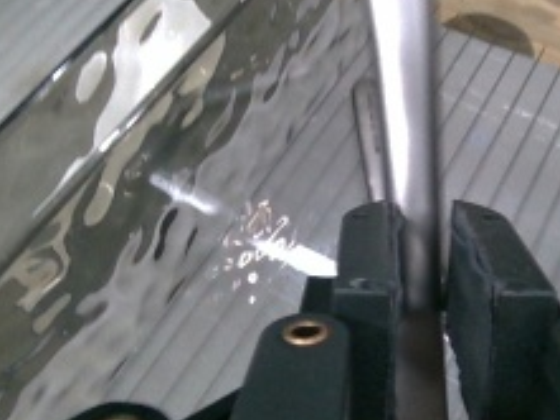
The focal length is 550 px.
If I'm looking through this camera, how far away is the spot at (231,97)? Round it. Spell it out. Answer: Seventeen centimetres.
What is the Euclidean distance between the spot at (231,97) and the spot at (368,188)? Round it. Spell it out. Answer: Six centimetres.
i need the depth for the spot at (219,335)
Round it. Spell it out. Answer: Nineteen centimetres.
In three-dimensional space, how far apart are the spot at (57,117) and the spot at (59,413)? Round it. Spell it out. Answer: Nine centimetres.
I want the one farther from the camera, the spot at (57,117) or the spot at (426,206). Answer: The spot at (57,117).
